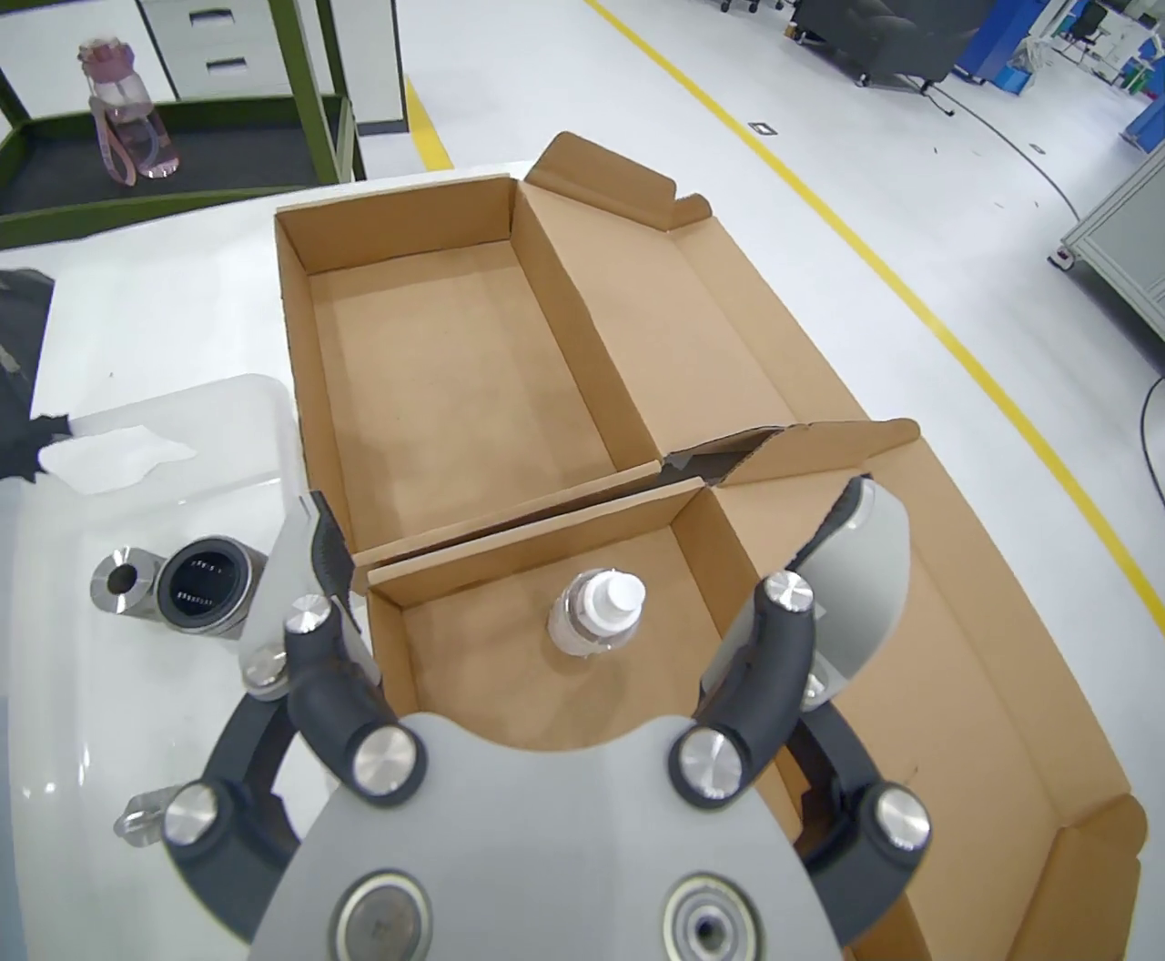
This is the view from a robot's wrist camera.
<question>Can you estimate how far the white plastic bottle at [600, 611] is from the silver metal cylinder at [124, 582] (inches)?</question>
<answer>Approx. 11.1 inches.</answer>
